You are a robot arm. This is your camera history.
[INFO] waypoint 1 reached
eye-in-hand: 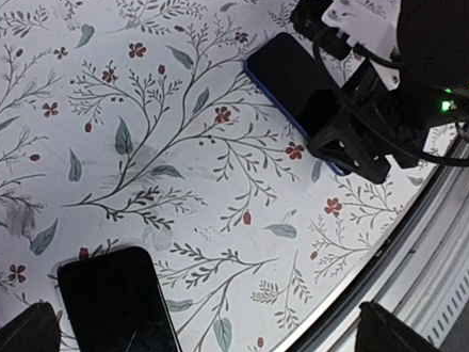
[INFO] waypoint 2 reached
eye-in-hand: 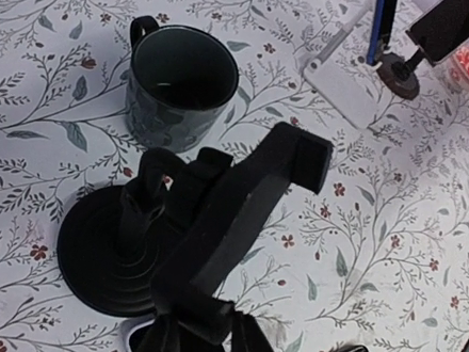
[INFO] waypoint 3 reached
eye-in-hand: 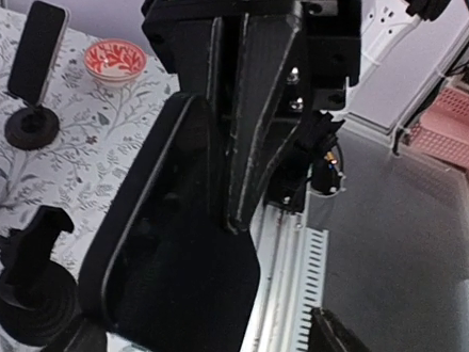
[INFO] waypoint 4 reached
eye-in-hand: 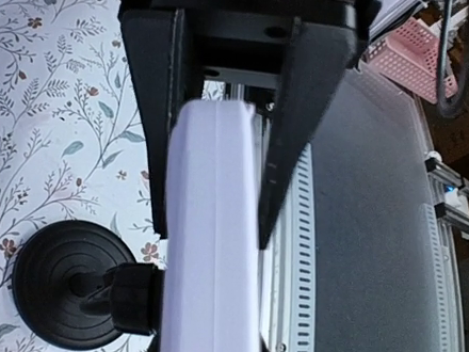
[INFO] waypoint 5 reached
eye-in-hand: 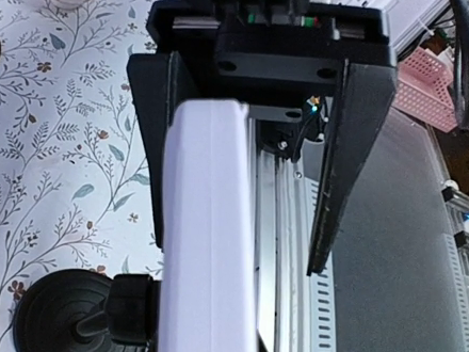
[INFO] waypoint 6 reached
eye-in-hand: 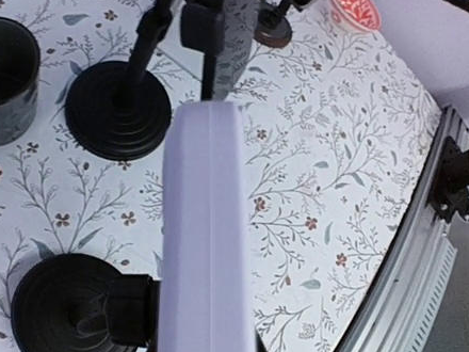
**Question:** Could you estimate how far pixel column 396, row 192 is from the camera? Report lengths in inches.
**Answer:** 20.8 inches

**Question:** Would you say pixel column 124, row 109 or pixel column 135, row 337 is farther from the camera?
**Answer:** pixel column 124, row 109

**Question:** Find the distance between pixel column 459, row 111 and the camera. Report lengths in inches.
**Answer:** 28.3 inches

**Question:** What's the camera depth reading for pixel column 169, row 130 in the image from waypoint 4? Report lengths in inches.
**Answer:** 4.6 inches

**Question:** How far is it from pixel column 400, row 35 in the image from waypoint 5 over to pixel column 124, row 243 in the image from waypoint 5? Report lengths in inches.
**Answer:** 25.7 inches

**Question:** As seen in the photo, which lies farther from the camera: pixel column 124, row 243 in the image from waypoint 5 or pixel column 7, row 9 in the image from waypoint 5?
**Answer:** pixel column 7, row 9 in the image from waypoint 5

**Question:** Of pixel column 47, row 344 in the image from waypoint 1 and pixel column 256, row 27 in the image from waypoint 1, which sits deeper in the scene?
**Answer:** pixel column 256, row 27 in the image from waypoint 1

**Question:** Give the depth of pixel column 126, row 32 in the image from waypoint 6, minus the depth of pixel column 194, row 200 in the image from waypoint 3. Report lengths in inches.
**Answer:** 11.4 inches

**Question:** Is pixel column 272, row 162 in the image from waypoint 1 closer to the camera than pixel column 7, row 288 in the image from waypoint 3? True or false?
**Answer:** false

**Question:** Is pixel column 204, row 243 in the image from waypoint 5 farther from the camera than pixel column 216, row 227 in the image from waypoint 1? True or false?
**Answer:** false

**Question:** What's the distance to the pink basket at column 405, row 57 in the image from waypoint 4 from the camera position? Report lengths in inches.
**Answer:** 28.9 inches

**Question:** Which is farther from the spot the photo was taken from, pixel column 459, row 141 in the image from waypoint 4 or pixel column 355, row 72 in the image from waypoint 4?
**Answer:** pixel column 459, row 141 in the image from waypoint 4

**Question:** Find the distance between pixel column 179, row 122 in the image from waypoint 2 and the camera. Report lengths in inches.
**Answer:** 11.0 inches

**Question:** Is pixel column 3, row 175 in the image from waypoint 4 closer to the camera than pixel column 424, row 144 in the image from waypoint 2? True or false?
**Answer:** true

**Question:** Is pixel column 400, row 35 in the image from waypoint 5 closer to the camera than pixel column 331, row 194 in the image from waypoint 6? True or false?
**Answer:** false

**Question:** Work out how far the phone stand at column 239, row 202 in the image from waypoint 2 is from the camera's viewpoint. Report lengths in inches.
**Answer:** 4.2 inches

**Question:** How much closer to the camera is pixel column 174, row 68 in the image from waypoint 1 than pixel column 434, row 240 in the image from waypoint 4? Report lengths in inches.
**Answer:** 13.5 inches

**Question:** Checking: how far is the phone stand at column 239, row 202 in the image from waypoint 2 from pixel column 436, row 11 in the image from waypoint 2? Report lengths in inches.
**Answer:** 20.5 inches

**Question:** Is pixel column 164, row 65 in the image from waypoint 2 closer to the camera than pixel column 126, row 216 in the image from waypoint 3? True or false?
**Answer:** false

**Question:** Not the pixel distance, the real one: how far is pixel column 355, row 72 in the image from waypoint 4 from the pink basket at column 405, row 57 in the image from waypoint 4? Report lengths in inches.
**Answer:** 5.5 inches

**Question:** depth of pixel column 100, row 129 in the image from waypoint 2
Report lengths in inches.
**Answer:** 12.8 inches

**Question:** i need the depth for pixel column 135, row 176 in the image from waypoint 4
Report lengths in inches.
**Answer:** 14.0 inches

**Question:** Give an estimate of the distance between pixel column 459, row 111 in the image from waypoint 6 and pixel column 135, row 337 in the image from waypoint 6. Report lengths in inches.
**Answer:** 33.3 inches

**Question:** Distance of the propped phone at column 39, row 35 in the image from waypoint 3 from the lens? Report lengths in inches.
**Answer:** 16.9 inches

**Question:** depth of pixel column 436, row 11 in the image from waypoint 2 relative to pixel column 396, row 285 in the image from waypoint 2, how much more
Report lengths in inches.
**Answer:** 2.9 inches

